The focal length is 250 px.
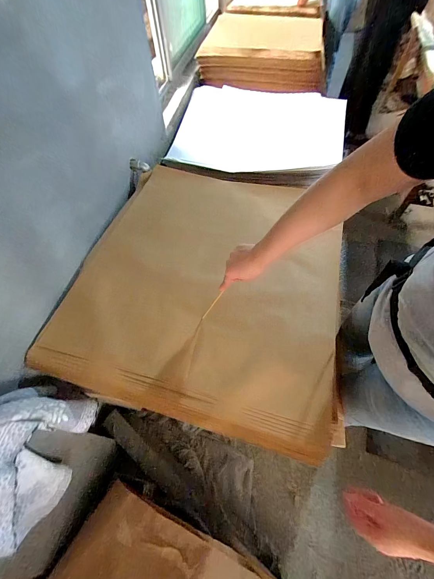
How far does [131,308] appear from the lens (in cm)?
67.5

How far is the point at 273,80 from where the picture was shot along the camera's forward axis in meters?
1.387

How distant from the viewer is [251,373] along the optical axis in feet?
1.880

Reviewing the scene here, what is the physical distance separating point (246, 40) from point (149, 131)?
155.3cm

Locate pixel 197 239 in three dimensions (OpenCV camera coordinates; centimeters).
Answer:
(-6.3, -16.3, 83.3)

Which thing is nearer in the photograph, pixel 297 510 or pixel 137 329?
pixel 137 329

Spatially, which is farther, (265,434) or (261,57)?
(261,57)

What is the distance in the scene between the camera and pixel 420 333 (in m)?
0.304

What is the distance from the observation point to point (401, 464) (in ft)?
3.169

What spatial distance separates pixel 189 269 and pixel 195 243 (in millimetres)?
119

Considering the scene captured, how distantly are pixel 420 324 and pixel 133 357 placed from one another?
0.550 meters

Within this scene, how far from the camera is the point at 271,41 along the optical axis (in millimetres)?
1936

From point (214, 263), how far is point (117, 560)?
0.886 m

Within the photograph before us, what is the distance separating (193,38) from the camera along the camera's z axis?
1.594m

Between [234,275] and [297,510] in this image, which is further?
[297,510]

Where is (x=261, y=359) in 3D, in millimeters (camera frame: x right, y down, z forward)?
(109, 171, 595)

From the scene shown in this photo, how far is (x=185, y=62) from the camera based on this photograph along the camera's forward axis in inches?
54.84

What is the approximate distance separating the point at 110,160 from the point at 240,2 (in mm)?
1609

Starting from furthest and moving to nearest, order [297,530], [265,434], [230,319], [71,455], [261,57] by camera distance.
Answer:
[261,57] > [297,530] > [71,455] > [230,319] > [265,434]

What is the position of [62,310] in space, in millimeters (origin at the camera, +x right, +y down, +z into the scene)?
(-410, 58, 665)

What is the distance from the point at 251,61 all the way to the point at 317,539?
2170mm

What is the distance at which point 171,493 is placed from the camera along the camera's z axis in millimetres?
873

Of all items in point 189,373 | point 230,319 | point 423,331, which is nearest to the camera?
point 423,331
